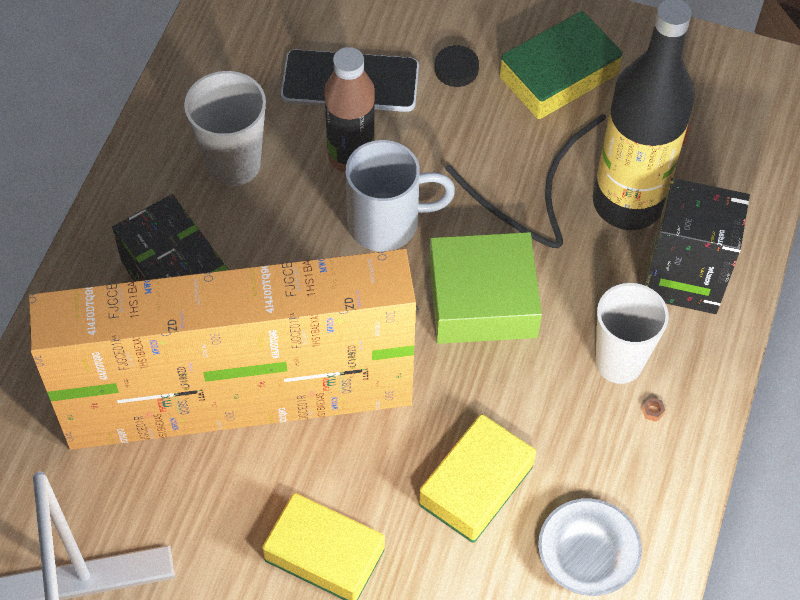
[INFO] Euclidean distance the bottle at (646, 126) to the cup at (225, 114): 0.45 m
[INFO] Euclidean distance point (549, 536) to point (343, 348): 0.26 m
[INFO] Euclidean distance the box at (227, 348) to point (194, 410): 0.12 m
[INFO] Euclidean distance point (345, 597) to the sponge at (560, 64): 0.63 m
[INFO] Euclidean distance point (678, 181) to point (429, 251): 0.27 m
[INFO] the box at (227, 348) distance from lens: 1.40 m
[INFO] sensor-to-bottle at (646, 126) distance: 1.50 m
